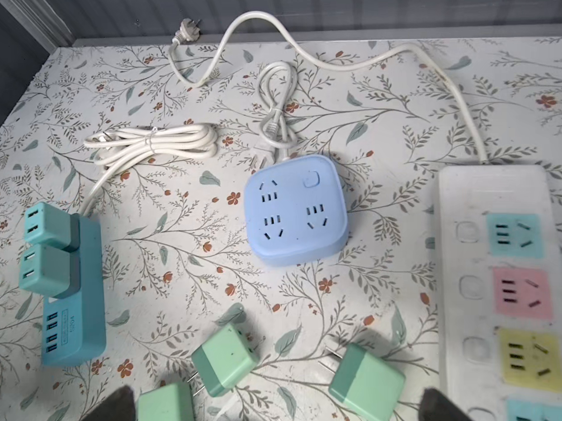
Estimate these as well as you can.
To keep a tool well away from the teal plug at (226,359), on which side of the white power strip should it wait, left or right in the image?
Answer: right
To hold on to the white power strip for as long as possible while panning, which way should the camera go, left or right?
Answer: right
